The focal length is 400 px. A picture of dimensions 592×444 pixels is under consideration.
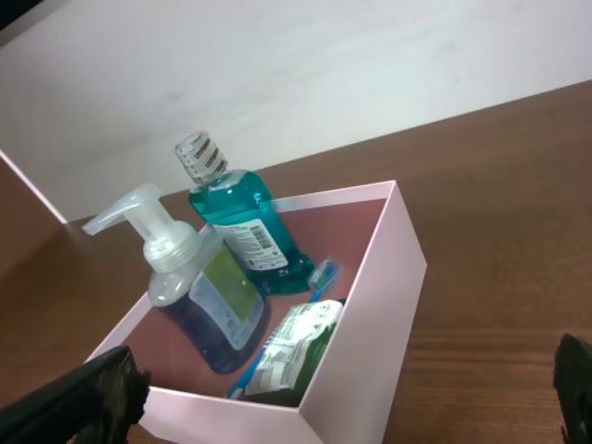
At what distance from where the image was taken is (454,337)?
0.919ft

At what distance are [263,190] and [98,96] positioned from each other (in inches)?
23.10

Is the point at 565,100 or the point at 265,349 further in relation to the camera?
the point at 565,100

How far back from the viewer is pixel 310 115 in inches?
25.68

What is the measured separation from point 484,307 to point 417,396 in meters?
0.084

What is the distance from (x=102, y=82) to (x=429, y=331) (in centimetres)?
72.5

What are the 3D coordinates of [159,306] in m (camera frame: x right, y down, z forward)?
(-0.103, 0.064, 0.313)

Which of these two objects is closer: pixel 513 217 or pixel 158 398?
pixel 158 398

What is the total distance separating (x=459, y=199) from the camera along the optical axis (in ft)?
1.337

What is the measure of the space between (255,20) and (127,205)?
16.28 inches

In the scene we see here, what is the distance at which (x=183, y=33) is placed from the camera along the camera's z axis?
2.106 feet

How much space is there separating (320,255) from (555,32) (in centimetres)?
41.0

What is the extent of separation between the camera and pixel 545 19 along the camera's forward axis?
464 millimetres

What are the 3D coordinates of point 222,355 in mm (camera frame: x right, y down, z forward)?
(-61, 112, 341)

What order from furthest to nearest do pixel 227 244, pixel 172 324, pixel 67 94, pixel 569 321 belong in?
1. pixel 67 94
2. pixel 227 244
3. pixel 172 324
4. pixel 569 321

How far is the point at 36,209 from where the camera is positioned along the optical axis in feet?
3.320

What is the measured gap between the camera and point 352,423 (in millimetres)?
216

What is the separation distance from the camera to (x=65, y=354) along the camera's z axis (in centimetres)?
50.9

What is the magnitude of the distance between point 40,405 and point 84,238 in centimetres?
90.0

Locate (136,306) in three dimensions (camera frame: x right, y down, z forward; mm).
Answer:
(-127, 68, 332)

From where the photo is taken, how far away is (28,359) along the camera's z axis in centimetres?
54.2

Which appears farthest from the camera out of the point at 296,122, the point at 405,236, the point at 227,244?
the point at 296,122

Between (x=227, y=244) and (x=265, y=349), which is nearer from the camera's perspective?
(x=265, y=349)
